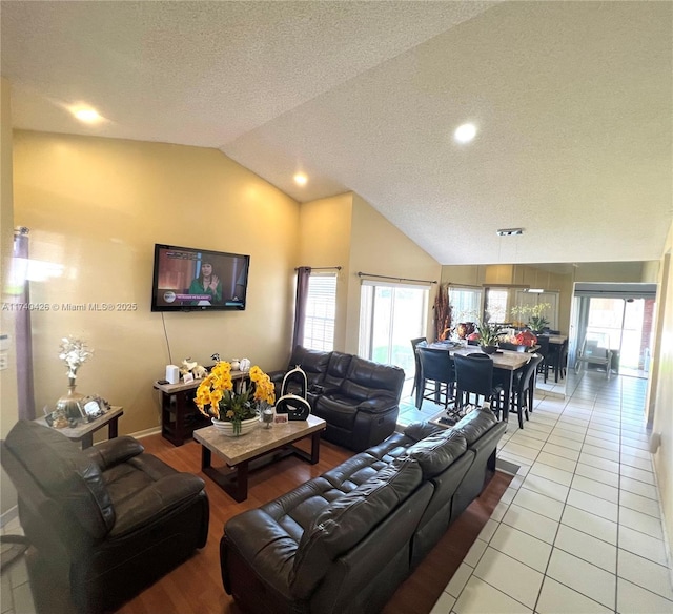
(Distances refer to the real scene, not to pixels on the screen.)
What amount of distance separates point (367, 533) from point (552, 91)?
312 cm

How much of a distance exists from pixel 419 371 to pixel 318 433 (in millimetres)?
2270

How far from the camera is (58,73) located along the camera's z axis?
1969mm

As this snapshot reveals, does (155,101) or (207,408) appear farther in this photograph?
(207,408)

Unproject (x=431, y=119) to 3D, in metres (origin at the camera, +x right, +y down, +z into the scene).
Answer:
(0.86, -1.69, 2.79)

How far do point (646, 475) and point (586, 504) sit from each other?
3.47ft

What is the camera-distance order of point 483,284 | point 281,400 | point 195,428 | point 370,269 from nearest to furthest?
point 281,400
point 195,428
point 370,269
point 483,284

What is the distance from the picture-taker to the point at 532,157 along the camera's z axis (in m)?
2.99

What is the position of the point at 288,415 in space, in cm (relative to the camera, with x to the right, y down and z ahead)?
(-46, 105, 298)

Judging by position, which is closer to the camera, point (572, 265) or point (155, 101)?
point (155, 101)

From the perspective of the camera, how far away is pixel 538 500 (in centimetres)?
263

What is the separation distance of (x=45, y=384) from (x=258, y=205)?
3.08 metres

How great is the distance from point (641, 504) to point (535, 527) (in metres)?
1.14

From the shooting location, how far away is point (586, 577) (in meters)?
1.92

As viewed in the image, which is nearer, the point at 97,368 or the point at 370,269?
the point at 97,368

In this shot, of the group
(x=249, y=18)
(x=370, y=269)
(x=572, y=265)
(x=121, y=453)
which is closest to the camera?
(x=249, y=18)

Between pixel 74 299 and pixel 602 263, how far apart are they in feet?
24.2

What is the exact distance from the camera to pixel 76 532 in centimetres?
142

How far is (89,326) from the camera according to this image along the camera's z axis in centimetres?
309

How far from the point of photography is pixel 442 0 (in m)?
1.77

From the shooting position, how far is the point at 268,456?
10.3 feet

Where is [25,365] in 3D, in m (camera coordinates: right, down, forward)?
(-2.61, 0.49, 2.60)

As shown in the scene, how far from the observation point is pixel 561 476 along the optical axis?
9.82 feet
